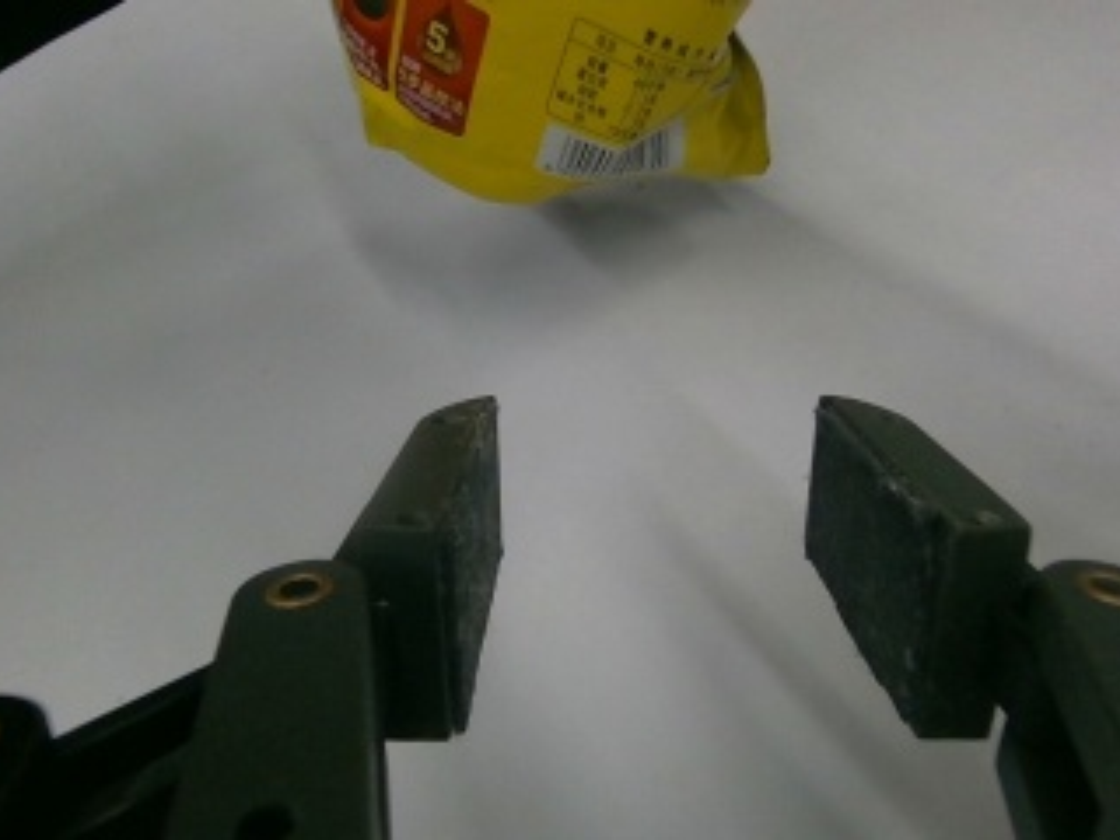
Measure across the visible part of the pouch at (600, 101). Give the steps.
Real size ≈ 9.7 cm
Opposite edges: (362, 101), (764, 101)
Size in the image = 764 - 362 = 402 px
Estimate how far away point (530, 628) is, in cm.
15.6
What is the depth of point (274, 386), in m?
0.21
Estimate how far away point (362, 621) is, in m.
0.06
